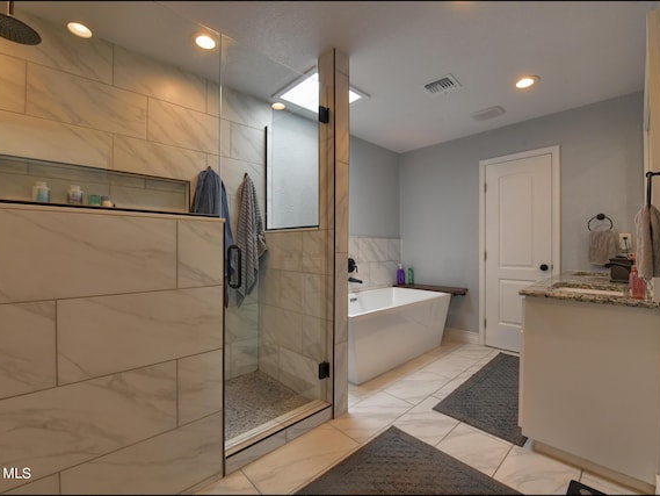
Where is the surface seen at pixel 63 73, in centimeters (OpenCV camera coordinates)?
(-106, -69, 109)

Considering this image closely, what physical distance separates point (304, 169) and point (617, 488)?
241 cm

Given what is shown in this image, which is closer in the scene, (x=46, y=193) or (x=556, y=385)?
(x=46, y=193)

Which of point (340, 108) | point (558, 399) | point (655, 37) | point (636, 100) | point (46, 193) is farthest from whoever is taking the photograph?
point (636, 100)

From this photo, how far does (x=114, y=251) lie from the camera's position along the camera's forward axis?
1016 millimetres

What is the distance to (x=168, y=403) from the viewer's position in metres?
1.15

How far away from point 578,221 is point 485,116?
1.33m

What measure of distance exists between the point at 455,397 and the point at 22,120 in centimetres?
289

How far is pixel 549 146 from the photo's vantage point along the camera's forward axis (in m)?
2.89

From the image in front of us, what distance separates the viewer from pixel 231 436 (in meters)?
1.49

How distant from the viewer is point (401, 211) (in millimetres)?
4020

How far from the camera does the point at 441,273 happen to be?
3675 mm

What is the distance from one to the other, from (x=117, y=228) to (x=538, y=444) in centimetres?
233

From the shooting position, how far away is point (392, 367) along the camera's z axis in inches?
105

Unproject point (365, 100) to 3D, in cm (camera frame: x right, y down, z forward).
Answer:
(31, -130, 252)

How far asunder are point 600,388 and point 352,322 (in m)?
1.39

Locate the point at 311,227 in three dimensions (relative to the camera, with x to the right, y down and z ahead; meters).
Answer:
(-0.14, -0.15, 2.02)

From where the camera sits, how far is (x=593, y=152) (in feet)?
8.81

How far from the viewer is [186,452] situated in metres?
1.19

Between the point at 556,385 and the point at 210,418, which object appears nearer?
the point at 210,418

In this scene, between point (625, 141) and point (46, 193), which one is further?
point (625, 141)

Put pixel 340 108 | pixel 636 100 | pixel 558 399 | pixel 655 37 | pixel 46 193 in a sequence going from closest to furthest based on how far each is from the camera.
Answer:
pixel 46 193, pixel 655 37, pixel 558 399, pixel 340 108, pixel 636 100

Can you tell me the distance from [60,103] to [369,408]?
2359mm
